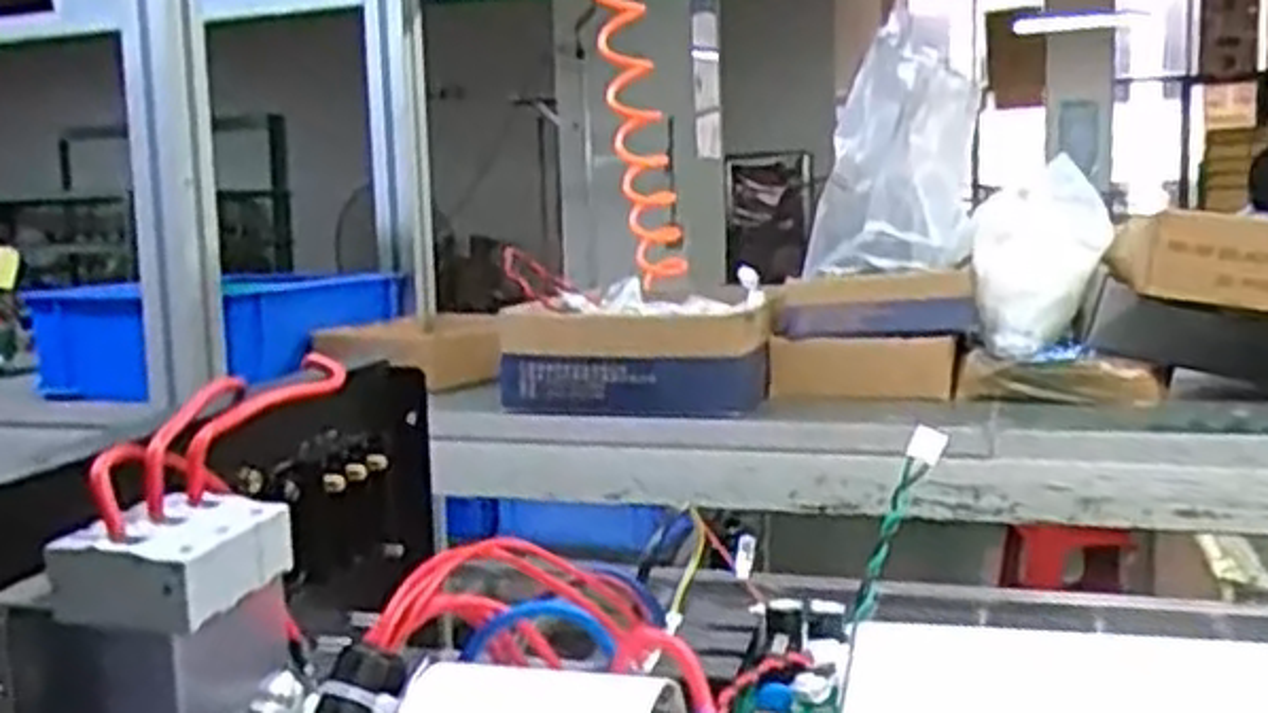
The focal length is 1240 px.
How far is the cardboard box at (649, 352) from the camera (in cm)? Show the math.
Endpoints: (500, 361), (768, 359)
Actual size ~ 18.7 cm
Size in the image = sqrt((768 - 500)**2 + (361 - 359)**2) = 268 px
Distance = focal length * actual size / size in the image = 1240 * 18.7 / 268 = 86.5 cm
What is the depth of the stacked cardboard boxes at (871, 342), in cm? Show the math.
Endpoints: (773, 327), (973, 327)
Actual size ~ 14.5 cm
Size in the image = 973 - 773 = 200 px
Distance = focal length * actual size / size in the image = 1240 * 14.5 / 200 = 89.9 cm
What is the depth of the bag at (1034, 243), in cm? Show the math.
Endpoints: (1043, 166), (1043, 351)
Actual size ~ 13.3 cm
Size in the image = 351 - 166 = 185 px
Distance = focal length * actual size / size in the image = 1240 * 13.3 / 185 = 89.1 cm
